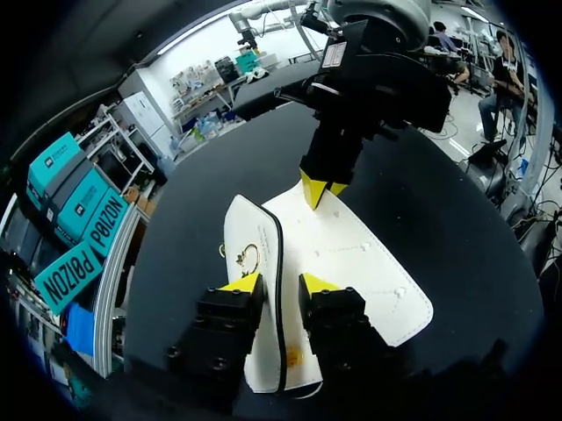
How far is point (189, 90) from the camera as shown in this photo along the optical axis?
12.039 ft

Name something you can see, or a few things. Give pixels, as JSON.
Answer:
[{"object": "black-edged panel", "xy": [263, 263]}]

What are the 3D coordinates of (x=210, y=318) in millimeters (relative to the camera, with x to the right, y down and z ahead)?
(-32, 50, 69)

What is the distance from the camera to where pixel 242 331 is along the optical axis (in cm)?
6.6

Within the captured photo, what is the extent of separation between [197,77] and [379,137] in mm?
5067

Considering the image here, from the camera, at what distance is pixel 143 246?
15.64 inches

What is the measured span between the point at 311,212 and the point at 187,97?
17.230 feet

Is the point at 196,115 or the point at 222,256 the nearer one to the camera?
the point at 222,256

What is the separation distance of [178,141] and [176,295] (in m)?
4.481

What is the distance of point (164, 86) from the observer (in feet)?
11.055

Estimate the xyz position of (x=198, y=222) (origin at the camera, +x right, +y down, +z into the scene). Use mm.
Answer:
(-165, 26, 349)

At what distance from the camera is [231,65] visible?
129.81 inches

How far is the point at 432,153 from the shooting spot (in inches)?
8.77

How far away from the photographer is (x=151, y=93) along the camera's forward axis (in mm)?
3094

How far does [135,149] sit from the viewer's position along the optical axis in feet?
8.989

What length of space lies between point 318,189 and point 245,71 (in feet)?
15.202

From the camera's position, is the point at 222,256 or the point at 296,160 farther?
the point at 296,160
